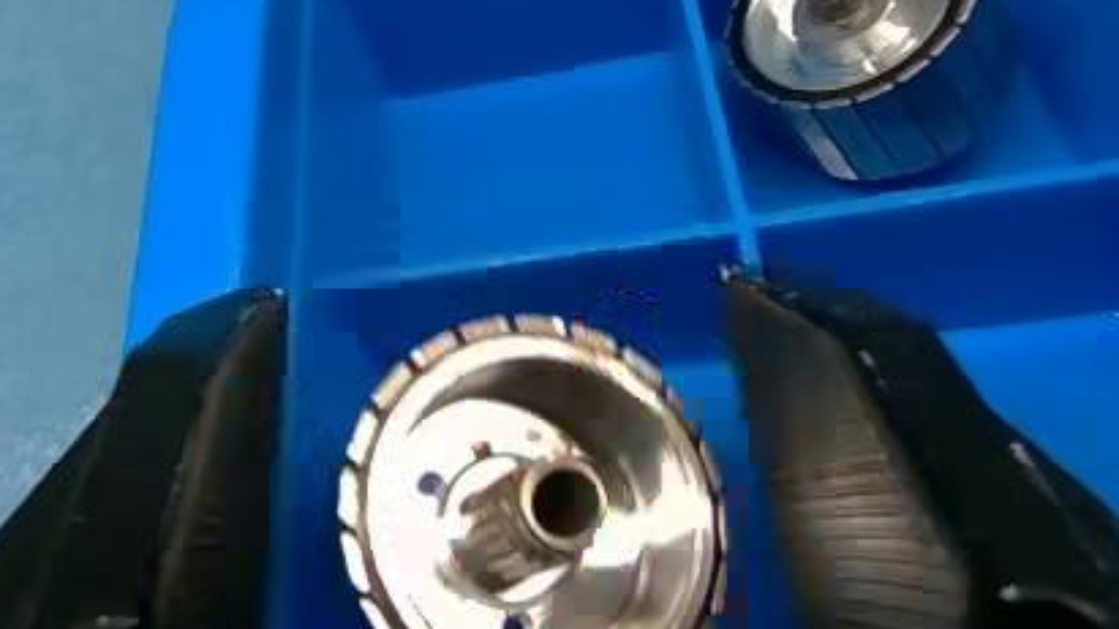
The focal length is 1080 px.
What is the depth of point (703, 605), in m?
0.101
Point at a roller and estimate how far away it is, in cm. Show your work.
Pixel: (532, 518)
Opposite edges: (341, 526), (725, 526)
Size in pixels = 725 − 341 = 384 px
True size ≈ 3.8 cm
Depth = focal length × true size ÷ size in pixels = 1080 × 3.8 ÷ 384 = 10.7 cm
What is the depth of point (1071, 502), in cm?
6.6
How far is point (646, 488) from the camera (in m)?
0.109
